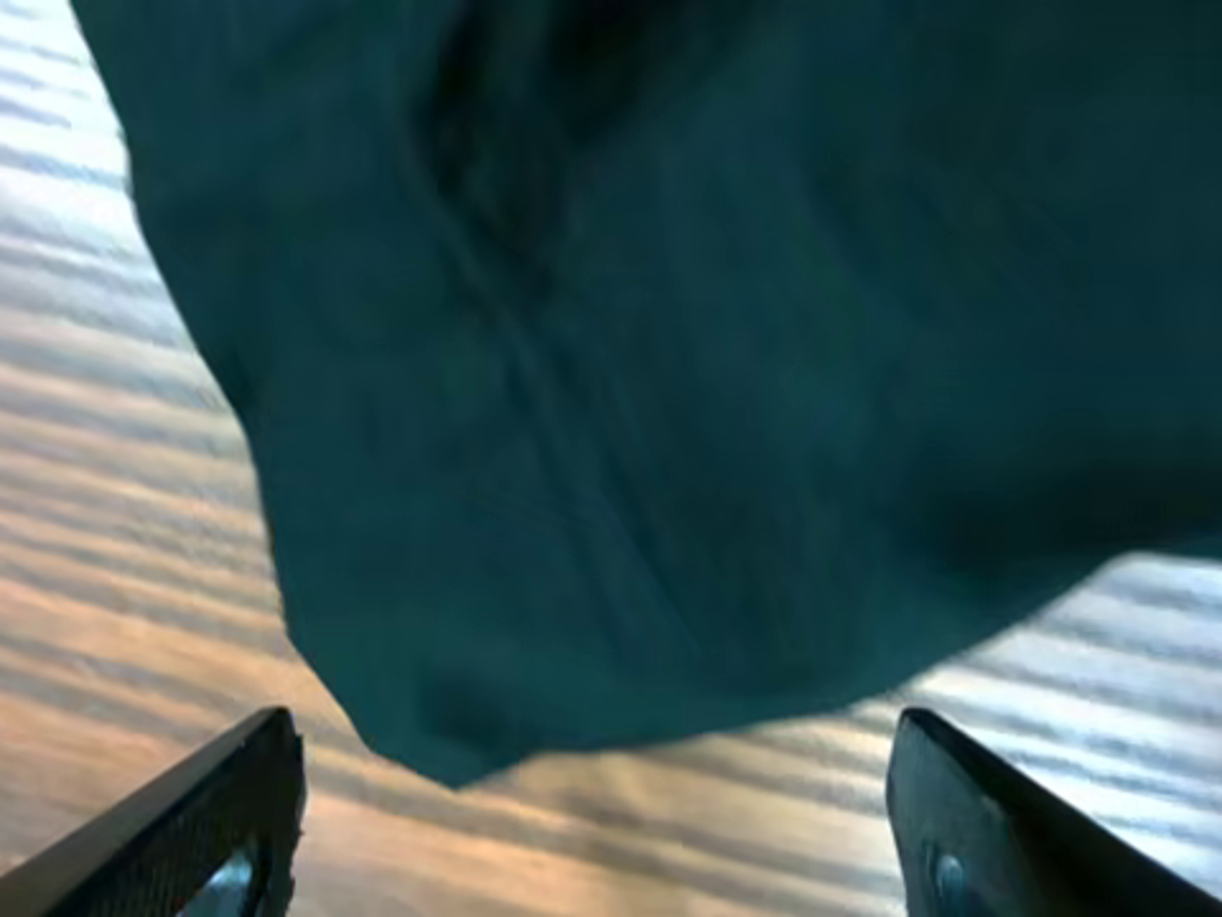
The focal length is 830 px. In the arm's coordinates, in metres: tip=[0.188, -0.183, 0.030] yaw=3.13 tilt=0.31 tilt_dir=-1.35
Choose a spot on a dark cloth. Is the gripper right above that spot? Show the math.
Dark cloth: pixel (754, 357)
Spot straight below the gripper: (616, 628)
Error right in the image ≈ 0.021 m
Error up in the image ≈ 0.044 m
Image right, in the arm's axes = (cos(yaw), sin(yaw)) = (cos(3.13), sin(3.13)) = (-1.000, 0.012)
Image up, in the arm's axes = (-sin(yaw), cos(yaw)) = (-0.012, -1.000)
Move = error right × image right + error up × image up = 0.021 × (-1.000, 0.012) + 0.044 × (-0.012, -1.000) = (-0.022, -0.044) m
New position = tip + move = (0.188, -0.183) + (-0.022, -0.044) = (0.166, -0.227) m
Length of the move = √((-0.022)² + (-0.044)²) = 0.049 m
Lined up (within 0.02 m)? 0.049 ≥ 0.02, so no
